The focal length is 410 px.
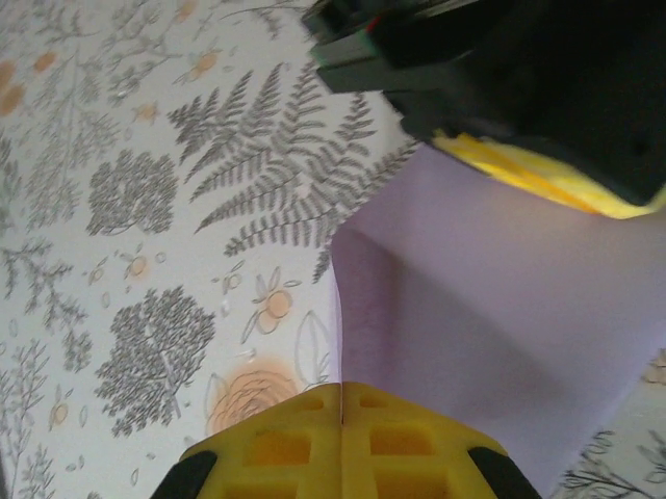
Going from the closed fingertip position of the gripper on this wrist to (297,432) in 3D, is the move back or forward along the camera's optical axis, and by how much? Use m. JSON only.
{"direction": "back", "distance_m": 0.023}

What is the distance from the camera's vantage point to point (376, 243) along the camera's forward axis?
0.152m

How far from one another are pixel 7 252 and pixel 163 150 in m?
0.117

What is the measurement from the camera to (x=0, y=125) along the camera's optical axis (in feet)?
0.974

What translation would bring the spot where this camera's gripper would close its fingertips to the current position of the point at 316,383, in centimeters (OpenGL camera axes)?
(-0.8, -1.1, -4.8)

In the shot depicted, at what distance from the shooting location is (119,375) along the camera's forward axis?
0.175 meters

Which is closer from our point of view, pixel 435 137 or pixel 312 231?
pixel 435 137

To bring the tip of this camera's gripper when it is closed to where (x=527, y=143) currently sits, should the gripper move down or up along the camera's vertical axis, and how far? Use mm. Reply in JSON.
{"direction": "up", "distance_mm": 56}

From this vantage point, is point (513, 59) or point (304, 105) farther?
point (304, 105)

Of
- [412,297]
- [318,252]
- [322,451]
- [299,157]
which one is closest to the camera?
[322,451]

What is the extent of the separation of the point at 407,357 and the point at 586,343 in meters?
0.052

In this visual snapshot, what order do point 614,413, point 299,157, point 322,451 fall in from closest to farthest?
point 322,451 → point 614,413 → point 299,157

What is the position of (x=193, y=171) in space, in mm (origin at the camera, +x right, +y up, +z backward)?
(-72, 39, -203)

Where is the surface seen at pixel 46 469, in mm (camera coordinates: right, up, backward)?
(-124, -94, -171)

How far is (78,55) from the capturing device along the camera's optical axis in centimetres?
29.1

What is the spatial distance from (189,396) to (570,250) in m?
0.146

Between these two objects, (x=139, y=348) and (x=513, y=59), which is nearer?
(x=513, y=59)

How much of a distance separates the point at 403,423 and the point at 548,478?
6.7 centimetres

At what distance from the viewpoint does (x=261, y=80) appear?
8.19 inches

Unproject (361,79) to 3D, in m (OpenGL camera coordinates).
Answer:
(0.006, 0.041, -0.099)

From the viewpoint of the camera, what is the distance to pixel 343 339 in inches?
5.65

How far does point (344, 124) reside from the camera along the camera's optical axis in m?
0.178

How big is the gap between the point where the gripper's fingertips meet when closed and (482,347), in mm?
55

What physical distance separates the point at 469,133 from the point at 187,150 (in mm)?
162

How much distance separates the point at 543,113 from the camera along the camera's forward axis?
0.247 feet

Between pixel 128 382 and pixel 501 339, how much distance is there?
0.150 meters

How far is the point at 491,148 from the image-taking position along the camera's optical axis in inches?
3.73
